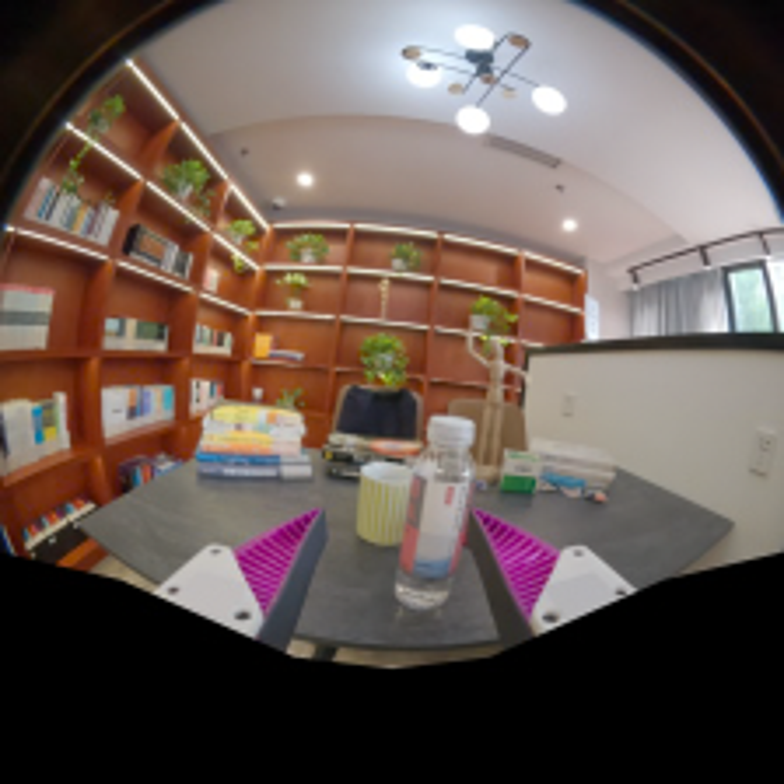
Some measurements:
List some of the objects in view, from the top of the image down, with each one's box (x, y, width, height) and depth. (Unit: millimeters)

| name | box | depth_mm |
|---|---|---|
| green potted plant | [224, 220, 35, 53] | 1991 |
| green potted plant | [287, 234, 42, 28] | 2434 |
| green potted plant | [392, 242, 28, 31] | 2518 |
| green potted plant | [276, 273, 32, 39] | 2464 |
| green potted plant | [469, 298, 49, 38] | 2493 |
| green potted plant | [360, 332, 50, 56] | 2516 |
| black chair | [332, 385, 92, 56] | 1271 |
| green potted plant | [276, 388, 28, 22] | 2625 |
| clear plastic water bottle | [396, 416, 80, 193] | 237 |
| green box | [500, 448, 42, 46] | 588 |
| yellow striped cup | [357, 462, 56, 84] | 360 |

